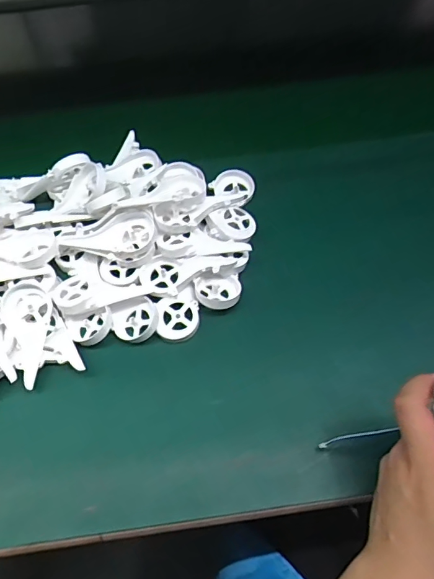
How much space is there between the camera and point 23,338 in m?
0.425

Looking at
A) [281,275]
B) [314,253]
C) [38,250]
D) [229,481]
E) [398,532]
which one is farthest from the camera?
[281,275]

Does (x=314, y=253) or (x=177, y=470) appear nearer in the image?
(x=177, y=470)

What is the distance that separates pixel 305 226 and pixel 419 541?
148.9 cm

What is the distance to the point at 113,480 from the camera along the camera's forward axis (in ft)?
1.296

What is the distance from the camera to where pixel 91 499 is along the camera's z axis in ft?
1.265

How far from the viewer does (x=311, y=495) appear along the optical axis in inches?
14.99

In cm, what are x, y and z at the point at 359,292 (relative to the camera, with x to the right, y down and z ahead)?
(29.8, 0.7, 96.5)

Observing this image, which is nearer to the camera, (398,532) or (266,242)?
(398,532)

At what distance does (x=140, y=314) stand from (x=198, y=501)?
17.5cm

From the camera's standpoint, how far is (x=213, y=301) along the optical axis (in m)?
0.449

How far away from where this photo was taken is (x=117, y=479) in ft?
1.298

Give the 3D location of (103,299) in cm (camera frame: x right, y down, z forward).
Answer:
(-10.7, 0.9, 43.6)

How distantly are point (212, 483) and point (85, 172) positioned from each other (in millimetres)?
334

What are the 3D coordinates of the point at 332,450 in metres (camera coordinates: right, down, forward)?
(0.097, 0.135, 0.390)

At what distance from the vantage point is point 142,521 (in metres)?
0.375

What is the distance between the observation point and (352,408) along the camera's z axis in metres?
0.415

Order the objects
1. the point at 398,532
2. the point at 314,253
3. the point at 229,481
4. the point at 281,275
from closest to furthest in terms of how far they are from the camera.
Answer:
the point at 398,532 → the point at 229,481 → the point at 314,253 → the point at 281,275

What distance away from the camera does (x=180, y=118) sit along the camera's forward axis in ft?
5.785

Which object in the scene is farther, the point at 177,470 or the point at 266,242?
the point at 266,242

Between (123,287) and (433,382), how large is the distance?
0.280m

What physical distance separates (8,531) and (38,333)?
16.4 cm

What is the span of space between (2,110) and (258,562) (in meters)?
1.276
